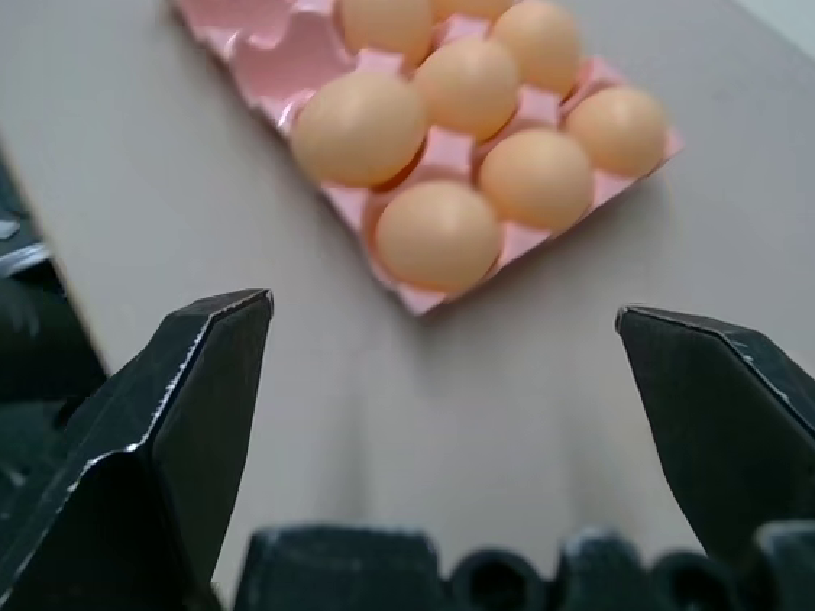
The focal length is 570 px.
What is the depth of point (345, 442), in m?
0.181
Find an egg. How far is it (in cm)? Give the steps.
Position in the image: (358, 135)
Endpoints: (293, 129), (426, 129)
Apparent size = 426 − 293 = 133 px
True size ≈ 4.6 cm
Depth = focal length × true size ÷ apparent size = 570 × 4.6 ÷ 133 = 19.7 cm
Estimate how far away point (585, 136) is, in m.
0.212
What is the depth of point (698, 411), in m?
0.079
